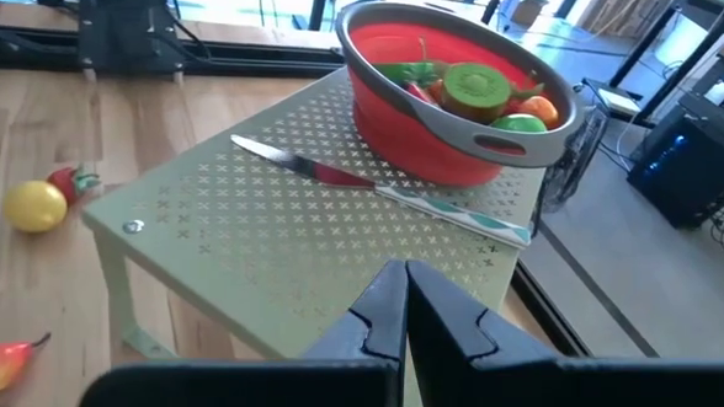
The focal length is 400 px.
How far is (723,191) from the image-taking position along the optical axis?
2146mm

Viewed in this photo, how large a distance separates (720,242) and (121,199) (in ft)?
10.449

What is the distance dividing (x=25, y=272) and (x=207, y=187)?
21.3 cm

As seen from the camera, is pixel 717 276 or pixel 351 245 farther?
pixel 717 276

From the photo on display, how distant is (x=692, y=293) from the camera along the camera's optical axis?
196.3cm

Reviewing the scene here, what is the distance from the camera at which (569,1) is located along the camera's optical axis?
451.2 centimetres

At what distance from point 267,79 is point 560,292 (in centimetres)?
158.7

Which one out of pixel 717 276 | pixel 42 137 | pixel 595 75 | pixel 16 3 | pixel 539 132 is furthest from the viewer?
pixel 595 75

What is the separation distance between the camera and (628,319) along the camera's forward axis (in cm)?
170.7

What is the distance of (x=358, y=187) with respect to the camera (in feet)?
0.953

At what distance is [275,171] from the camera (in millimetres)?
281

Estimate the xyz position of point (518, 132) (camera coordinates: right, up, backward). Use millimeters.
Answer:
(97, 44, -242)

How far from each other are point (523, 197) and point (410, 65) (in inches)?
5.80

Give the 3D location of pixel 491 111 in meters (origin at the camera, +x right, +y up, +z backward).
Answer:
(0.088, 0.063, -0.268)

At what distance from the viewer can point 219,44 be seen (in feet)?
2.145

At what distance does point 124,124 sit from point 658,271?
2424 mm

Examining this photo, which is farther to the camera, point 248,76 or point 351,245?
point 248,76

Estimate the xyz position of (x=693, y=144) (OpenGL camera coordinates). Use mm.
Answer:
(1935, 345, -2250)

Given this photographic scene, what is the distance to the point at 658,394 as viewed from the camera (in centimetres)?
3.4

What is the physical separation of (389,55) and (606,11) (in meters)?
5.497

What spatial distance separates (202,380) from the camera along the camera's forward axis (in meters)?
0.034

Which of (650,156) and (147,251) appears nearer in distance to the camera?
(147,251)

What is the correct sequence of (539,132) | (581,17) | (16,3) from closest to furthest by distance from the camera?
(539,132), (16,3), (581,17)
